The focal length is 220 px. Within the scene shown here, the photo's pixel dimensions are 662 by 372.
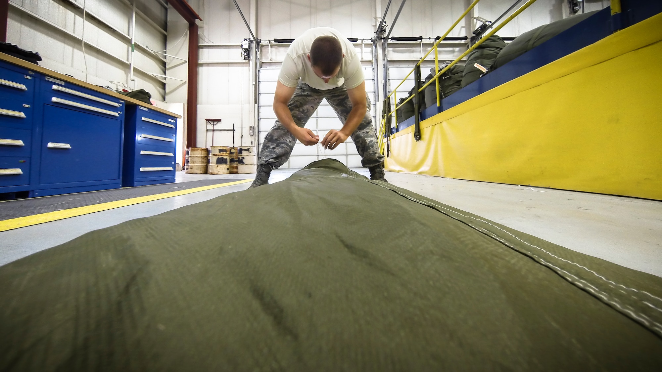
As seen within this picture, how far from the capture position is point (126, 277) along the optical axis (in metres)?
0.31

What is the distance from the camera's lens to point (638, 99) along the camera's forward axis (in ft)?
4.64

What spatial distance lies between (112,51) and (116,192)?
645 centimetres

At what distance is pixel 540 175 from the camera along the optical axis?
2.04 metres

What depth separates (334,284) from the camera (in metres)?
0.33

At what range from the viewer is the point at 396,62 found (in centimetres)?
799

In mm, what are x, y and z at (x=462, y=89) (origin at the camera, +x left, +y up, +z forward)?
(-1772, 1306, 2998)

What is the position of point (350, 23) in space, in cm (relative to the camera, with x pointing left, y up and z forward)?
(-71, 599, 820)

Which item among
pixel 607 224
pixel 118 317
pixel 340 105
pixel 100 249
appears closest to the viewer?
pixel 118 317

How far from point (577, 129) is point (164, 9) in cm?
1125

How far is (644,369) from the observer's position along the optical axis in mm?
239

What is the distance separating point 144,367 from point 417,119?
14.6ft

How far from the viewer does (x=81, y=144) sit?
2238 mm

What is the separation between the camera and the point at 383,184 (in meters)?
1.01

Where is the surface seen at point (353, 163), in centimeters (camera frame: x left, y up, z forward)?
(-81, 82, 799)

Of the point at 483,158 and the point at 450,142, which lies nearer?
the point at 483,158

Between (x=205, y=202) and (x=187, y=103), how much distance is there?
28.5 feet

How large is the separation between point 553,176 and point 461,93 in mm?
1637

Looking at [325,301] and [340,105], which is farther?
[340,105]

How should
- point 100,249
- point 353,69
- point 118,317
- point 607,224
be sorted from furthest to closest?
point 353,69 > point 607,224 > point 100,249 > point 118,317

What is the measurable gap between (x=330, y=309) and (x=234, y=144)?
8.49 meters

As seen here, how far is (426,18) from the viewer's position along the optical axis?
8273mm
